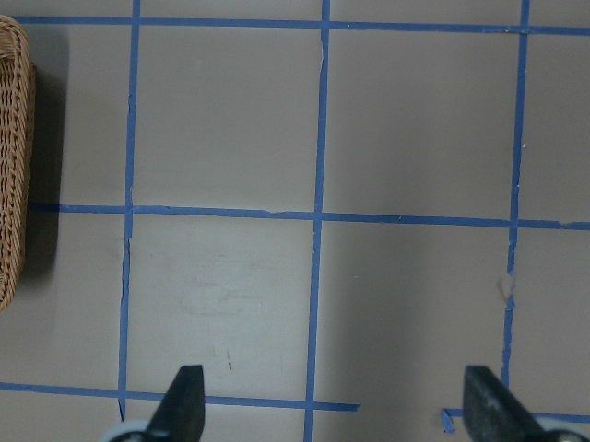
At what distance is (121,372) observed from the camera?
0.547 meters

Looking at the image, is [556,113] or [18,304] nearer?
[556,113]

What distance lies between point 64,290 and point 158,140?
22.5 centimetres

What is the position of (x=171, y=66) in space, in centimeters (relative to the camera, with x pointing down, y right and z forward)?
(-18.6, -15.9, 52.3)

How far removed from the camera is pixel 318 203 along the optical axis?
0.527 m

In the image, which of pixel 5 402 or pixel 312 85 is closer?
pixel 312 85

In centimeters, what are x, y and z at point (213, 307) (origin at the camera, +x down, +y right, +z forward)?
(10.9, -11.1, 53.9)

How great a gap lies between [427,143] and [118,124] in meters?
0.377

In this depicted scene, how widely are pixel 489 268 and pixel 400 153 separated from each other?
0.577 feet

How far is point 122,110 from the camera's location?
0.530 m

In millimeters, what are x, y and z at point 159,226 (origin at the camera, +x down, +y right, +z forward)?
(9, -179, 537)

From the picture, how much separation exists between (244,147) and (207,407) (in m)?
0.328

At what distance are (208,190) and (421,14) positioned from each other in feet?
1.080

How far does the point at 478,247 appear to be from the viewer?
520mm

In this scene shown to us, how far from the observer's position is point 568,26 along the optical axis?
0.500 m

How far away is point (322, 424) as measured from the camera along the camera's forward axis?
540 millimetres

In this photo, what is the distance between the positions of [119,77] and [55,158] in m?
0.129

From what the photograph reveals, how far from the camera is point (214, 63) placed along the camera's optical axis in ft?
1.710

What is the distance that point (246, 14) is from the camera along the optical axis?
516mm

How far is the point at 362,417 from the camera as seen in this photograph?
538mm
